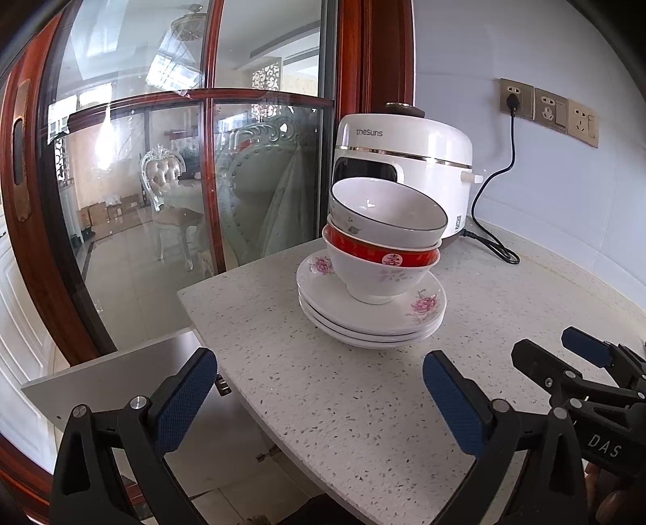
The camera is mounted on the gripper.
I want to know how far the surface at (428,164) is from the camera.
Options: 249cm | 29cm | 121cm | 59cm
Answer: 29cm
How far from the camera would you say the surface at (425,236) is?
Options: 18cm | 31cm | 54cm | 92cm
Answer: 18cm
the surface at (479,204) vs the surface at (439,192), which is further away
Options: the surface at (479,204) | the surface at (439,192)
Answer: the surface at (479,204)
